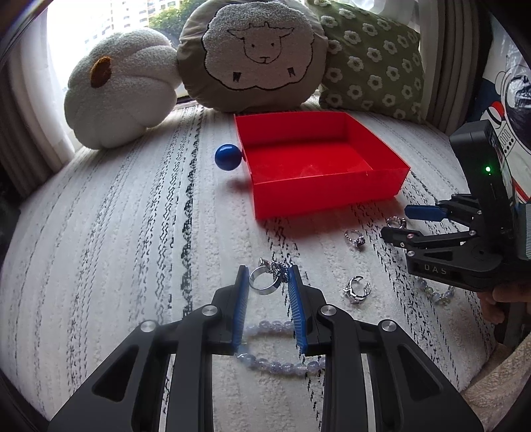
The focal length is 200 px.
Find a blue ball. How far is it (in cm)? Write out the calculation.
Location: (227, 158)
Edge pixels: (216, 151), (240, 163)
Apparent span = √((240 - 216)² + (163 - 151)²) = 27 px
Actual span ≈ 3.3 cm
Depth = focal length × actual span / apparent span = 200 × 3.3 / 27 = 24.4 cm
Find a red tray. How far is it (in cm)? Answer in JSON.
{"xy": [314, 161], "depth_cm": 28.8}
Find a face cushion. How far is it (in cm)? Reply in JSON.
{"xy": [246, 56], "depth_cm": 31.7}
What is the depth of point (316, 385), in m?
0.11
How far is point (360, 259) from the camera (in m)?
0.18
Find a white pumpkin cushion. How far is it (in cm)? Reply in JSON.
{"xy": [120, 92], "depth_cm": 27.9}
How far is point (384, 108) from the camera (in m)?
0.45
